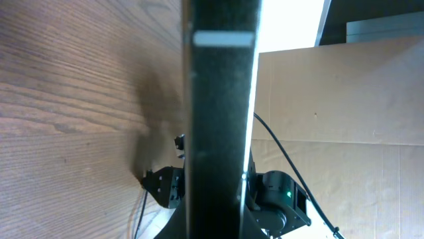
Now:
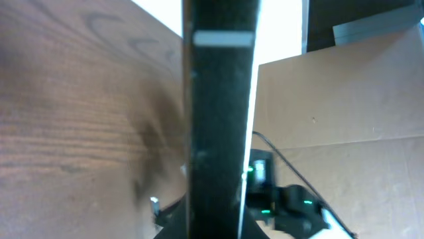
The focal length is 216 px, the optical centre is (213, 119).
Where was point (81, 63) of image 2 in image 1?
[87, 16]
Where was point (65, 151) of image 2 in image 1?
[60, 109]
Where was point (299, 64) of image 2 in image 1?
[307, 57]
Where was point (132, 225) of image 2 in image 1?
[123, 195]
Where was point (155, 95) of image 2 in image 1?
[160, 66]
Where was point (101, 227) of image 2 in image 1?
[92, 193]
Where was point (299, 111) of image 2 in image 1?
[302, 104]
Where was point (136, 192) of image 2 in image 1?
[131, 162]
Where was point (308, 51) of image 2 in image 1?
[320, 44]
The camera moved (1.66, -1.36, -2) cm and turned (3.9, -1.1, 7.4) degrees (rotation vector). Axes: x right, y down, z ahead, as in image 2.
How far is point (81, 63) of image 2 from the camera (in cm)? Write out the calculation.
Match in image 1: (87, 16)
Lens distortion: small
With the camera's turn undone = (87, 16) rotated by (-3.9, 1.1, -7.4) degrees = (85, 50)
Parallax in y = 50 - 63 = -13 px
Pixels from centre = 50 - 119 = -69 px
Depth = (focal length × move down - pixels from centre × move ahead) / parallax = (216 × (-1.36) - (-69) × (-2)) / (-13) = (-293.76 - 138) / (-13) = -431.76 / (-13) = 33.2 cm
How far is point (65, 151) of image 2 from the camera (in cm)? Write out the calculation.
Match in image 1: (60, 109)
Lens distortion: small
With the camera's turn undone = (60, 109) rotated by (-3.9, 1.1, -7.4) degrees = (67, 143)
Parallax in y = 143 - 151 = -8 px, too small to triangulate
Depth ≈ 29.6 cm
